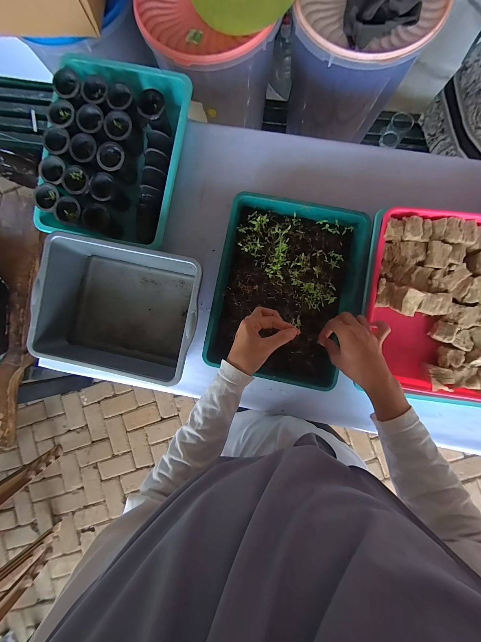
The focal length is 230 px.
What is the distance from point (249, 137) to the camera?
1.586ft

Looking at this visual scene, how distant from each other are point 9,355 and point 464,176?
1515 mm

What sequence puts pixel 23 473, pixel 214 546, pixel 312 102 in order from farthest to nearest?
pixel 23 473, pixel 312 102, pixel 214 546

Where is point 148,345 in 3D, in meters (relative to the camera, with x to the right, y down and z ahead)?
(-0.201, 0.053, 0.508)

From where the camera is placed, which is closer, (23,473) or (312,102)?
(312,102)

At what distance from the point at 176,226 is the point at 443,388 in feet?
1.880

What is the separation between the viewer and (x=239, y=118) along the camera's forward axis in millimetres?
736

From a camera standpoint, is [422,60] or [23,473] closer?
[422,60]

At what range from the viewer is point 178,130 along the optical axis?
0.455 metres

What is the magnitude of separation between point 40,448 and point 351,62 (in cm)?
211.3

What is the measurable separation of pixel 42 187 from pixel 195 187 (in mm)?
288

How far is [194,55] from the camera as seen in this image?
0.521 metres

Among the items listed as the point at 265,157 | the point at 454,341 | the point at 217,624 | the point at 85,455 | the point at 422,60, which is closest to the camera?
the point at 217,624

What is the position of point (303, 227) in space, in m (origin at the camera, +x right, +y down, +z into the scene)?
(0.128, -0.190, 0.473)

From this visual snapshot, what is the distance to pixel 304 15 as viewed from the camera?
0.516 metres

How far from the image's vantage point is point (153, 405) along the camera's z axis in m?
1.323

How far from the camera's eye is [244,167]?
498 millimetres

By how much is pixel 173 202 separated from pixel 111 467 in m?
1.498

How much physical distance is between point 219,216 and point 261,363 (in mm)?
349

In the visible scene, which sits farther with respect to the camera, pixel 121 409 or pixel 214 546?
pixel 121 409

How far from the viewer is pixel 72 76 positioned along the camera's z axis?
17.59 inches

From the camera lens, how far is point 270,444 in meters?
0.384

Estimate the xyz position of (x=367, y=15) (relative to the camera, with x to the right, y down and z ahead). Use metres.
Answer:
(0.258, -0.621, 0.475)
